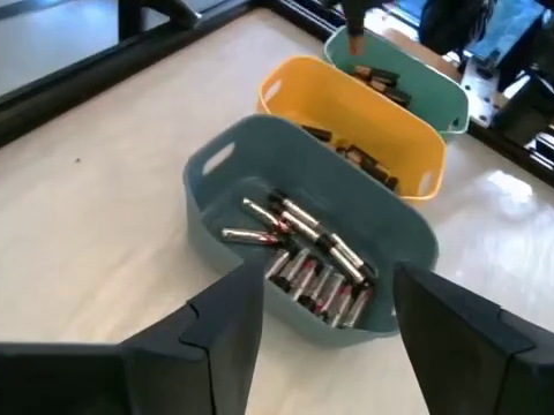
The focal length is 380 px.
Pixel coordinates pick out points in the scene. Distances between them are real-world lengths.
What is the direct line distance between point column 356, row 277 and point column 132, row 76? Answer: 25.5 cm
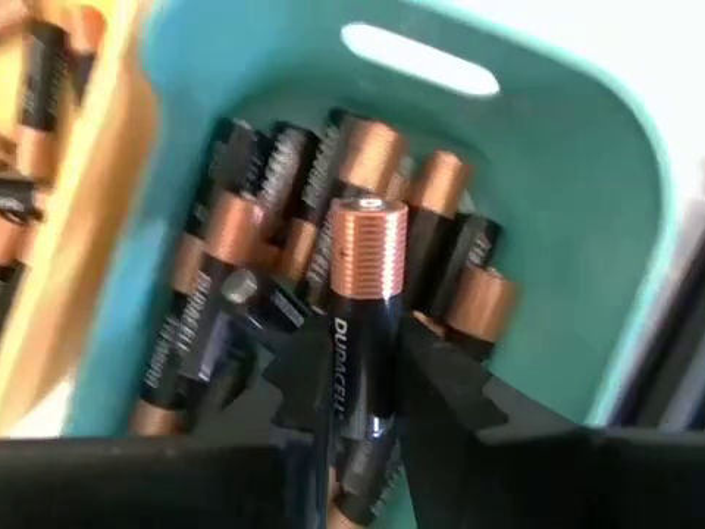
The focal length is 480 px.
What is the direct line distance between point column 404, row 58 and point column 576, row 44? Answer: 7.6 cm
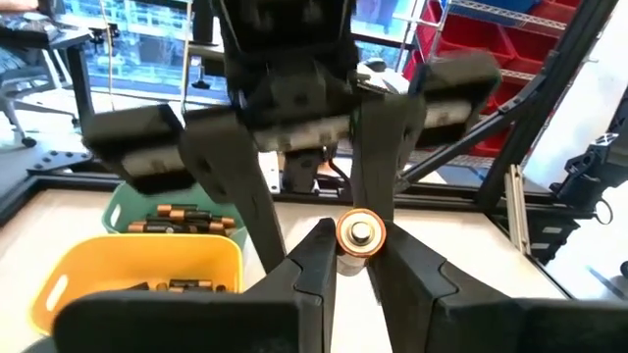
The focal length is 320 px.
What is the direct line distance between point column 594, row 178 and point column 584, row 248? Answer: 187.0 cm
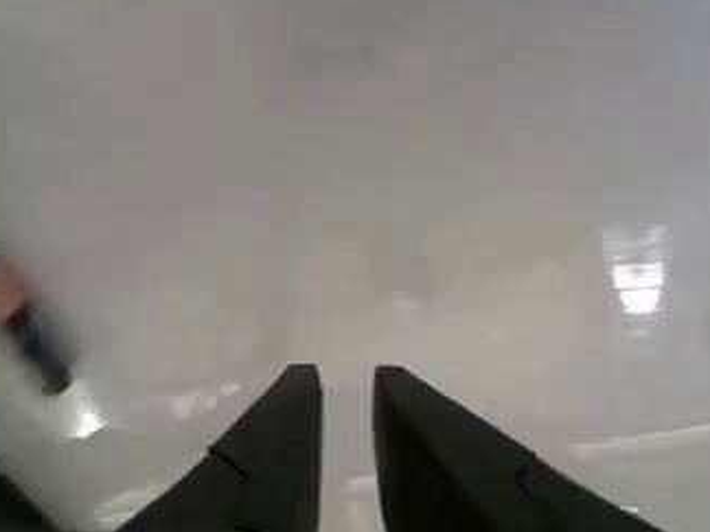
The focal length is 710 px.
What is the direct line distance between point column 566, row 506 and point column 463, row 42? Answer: 10.2 cm
